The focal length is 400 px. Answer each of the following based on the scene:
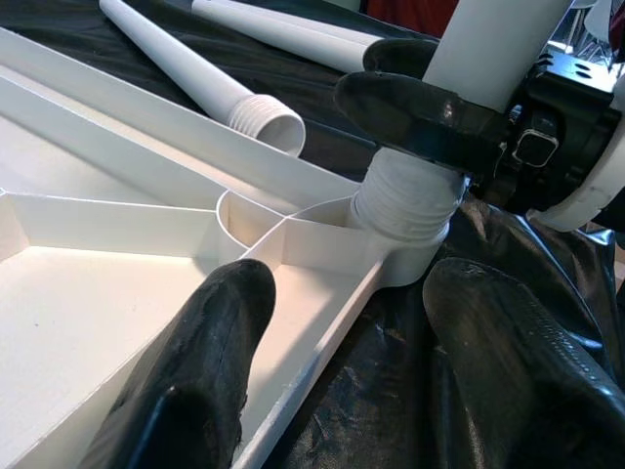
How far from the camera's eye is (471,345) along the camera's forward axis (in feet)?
0.255

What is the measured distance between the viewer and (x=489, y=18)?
13.7 centimetres

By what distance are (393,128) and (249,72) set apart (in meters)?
0.301

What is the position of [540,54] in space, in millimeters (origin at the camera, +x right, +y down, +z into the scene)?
(85, -67, 149)

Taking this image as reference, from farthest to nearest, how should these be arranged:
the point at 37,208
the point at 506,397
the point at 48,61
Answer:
the point at 48,61 → the point at 37,208 → the point at 506,397

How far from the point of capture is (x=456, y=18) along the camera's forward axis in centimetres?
14.7

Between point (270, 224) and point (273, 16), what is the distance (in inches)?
14.25

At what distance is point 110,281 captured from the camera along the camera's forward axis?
185 mm

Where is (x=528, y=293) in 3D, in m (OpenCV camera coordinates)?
(0.040, 0.012, 0.075)

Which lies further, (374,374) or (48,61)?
(48,61)

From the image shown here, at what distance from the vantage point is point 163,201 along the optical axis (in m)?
0.230

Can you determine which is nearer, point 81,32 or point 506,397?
point 506,397

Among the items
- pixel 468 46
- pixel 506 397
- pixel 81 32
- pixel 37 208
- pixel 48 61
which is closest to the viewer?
pixel 506 397

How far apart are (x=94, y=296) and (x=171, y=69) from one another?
0.258 m

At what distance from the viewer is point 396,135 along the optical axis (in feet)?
0.493

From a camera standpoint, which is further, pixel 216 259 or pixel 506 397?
pixel 216 259

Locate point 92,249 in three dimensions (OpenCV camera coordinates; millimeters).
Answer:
(-112, 9, 198)

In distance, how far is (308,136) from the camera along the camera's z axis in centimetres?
32.3

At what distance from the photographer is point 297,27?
0.444 meters

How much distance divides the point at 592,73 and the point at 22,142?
311 mm

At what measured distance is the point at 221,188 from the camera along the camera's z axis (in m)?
0.211

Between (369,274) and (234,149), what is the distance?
0.123 metres

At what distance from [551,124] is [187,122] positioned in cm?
20.8
